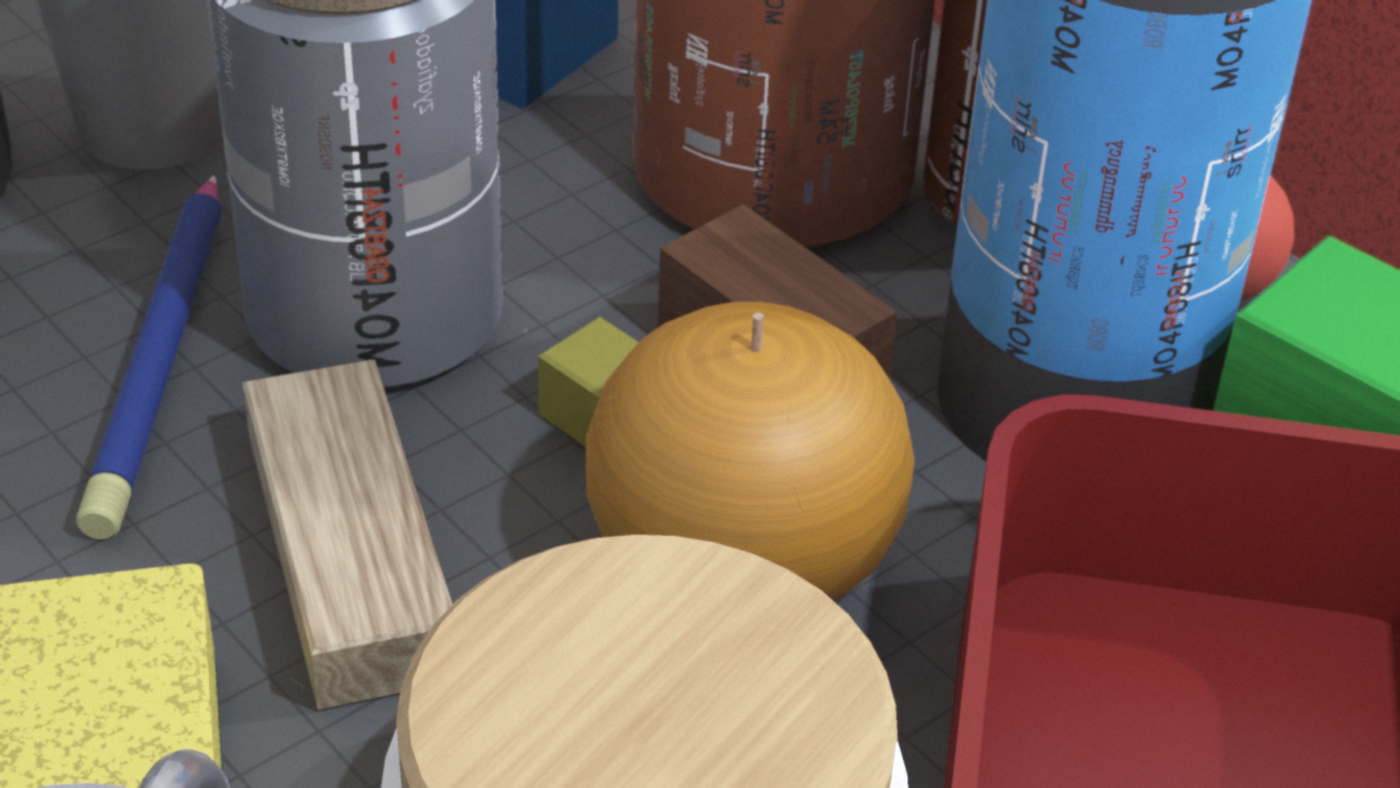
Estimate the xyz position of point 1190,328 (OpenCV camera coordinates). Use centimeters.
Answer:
(12.4, -1.7, 60.9)

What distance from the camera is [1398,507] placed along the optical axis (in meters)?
0.581

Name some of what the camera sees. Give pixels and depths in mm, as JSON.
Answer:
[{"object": "marker", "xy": [150, 367], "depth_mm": 650}]

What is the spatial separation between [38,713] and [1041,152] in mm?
265

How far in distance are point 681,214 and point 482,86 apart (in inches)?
4.35

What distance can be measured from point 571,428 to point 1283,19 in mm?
215

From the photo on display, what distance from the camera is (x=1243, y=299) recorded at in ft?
2.259

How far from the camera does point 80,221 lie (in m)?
0.713

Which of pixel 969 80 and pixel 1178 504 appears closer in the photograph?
pixel 1178 504

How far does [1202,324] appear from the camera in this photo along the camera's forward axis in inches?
24.06

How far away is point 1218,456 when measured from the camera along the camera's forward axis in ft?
1.904

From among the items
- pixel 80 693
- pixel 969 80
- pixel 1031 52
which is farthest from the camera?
pixel 969 80

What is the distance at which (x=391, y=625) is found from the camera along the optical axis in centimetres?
56.9

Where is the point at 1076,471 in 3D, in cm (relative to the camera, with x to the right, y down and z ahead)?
(9.2, 1.9, 59.1)

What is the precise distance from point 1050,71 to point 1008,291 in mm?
68

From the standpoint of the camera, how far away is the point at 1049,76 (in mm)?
565

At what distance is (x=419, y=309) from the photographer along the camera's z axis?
2.103 feet

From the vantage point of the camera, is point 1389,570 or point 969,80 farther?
point 969,80
